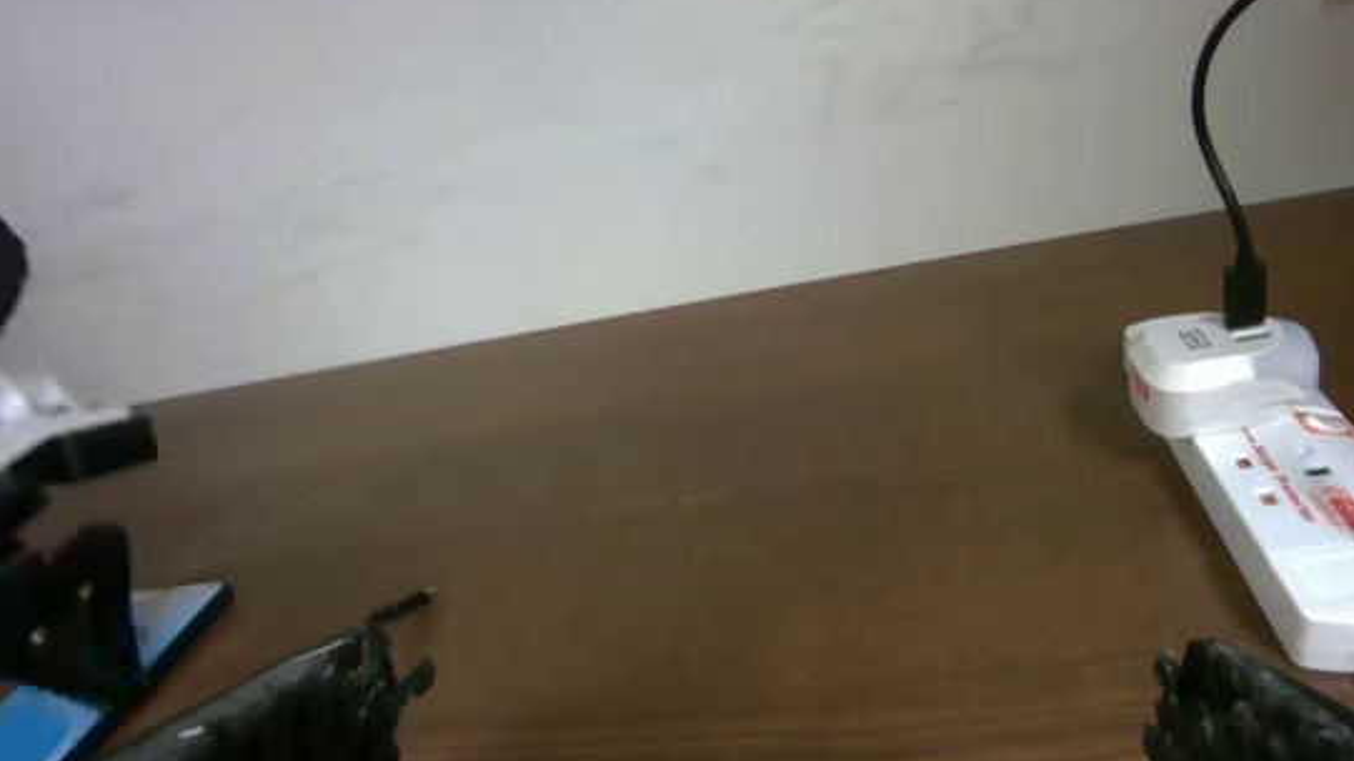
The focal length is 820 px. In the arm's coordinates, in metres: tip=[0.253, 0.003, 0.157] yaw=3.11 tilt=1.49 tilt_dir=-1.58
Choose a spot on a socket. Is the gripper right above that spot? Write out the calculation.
Socket: at (1312, 514)
Going straight down, the gripper lands: below the picture
Offset right in the picture ~ 0.160 m
Offset up in the picture ~ 0.165 m
Picture right, in the arm's axes = (cos(yaw), sin(yaw)) = (cos(3.11), sin(3.11)) = (-1.000, 0.032)
Picture up, in the arm's axes = (-sin(yaw), cos(yaw)) = (-0.032, -1.000)
Move = offset right * picture right + offset up * picture up = 0.160 * (-1.000, 0.032) + 0.165 * (-0.032, -1.000) = (-0.165, -0.160) m
New position = tip + move = (0.253, 0.003) + (-0.165, -0.160) = (0.088, -0.157) m
Distance to move = sqrt((-0.165)**2 + (-0.160)**2) = 0.230 m
Lined up (within 0.02 m)? 0.230 >= 0.02, so no
